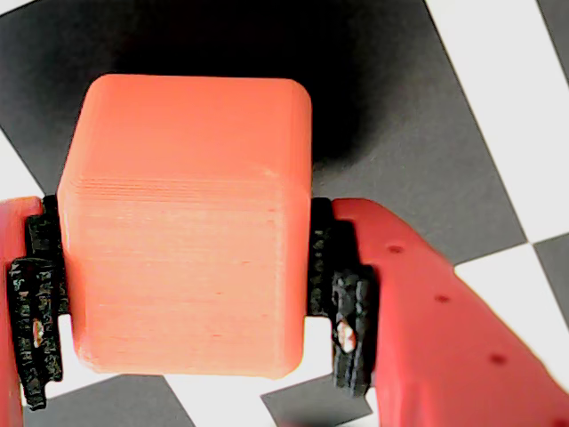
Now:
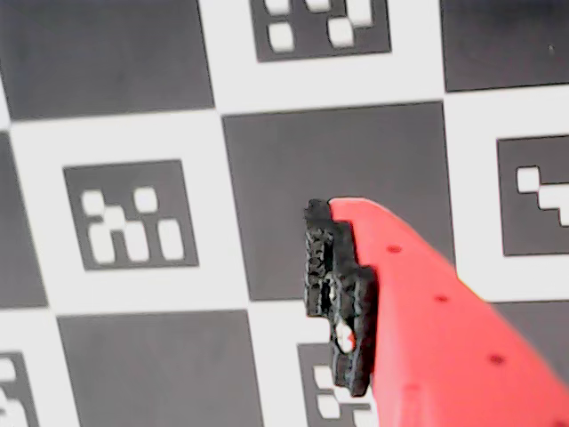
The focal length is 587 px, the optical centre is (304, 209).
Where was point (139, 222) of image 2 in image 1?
out of view
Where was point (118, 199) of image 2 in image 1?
out of view
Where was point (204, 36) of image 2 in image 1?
out of view
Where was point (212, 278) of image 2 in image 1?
out of view
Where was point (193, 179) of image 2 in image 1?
out of view
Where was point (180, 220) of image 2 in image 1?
out of view
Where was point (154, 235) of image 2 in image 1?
out of view
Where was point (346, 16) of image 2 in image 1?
out of view
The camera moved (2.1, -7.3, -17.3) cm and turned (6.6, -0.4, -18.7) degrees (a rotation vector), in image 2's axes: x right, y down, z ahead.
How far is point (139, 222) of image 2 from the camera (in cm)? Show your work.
Match in image 1: out of view, so can't triangulate
Depth ~ 18.8 cm
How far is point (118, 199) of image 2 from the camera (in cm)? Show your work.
Match in image 1: out of view, so can't triangulate
Depth ~ 18.7 cm
